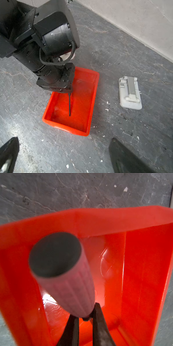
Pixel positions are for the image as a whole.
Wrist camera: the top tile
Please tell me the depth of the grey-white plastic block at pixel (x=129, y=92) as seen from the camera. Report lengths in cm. approximately 36.9 centimetres
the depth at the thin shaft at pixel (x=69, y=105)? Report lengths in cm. approximately 32.0 centimetres
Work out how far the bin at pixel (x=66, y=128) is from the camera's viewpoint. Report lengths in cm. approximately 25.1 centimetres
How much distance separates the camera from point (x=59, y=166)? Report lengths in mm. approximately 264 millimetres
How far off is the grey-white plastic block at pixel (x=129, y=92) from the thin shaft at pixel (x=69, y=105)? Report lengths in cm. approximately 20.9 centimetres
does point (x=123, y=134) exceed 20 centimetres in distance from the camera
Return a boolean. true
